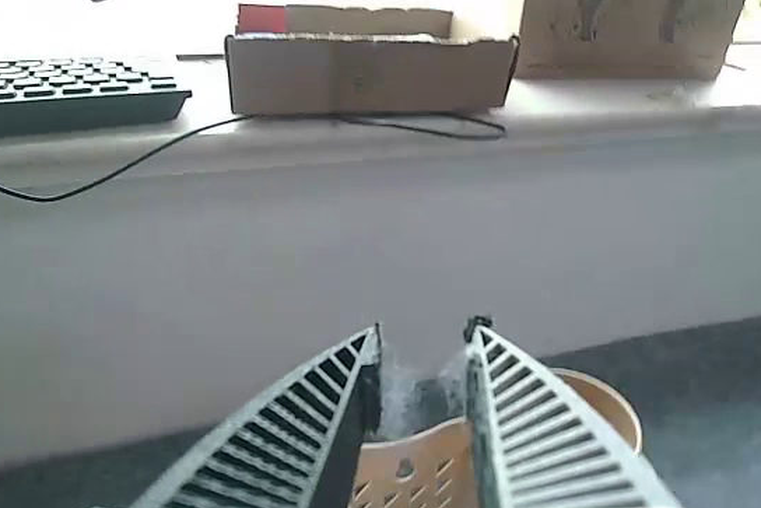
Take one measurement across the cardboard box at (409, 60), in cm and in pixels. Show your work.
Physical size ≈ 18.0 cm
Endpoints: (227, 60), (514, 60)
Size in pixels = 514 - 227 = 287 px
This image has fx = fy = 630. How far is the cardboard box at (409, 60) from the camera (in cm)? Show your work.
Distance = focal length * physical size / size in pixels = 630 * 18.0 / 287 = 39.5 cm
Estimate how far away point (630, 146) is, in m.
0.52
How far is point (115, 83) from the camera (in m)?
0.40
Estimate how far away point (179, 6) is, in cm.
68.4
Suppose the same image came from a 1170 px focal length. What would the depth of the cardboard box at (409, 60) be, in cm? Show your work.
Distance = focal length * physical size / size in pixels = 1170 * 18.0 / 287 = 73.4 cm
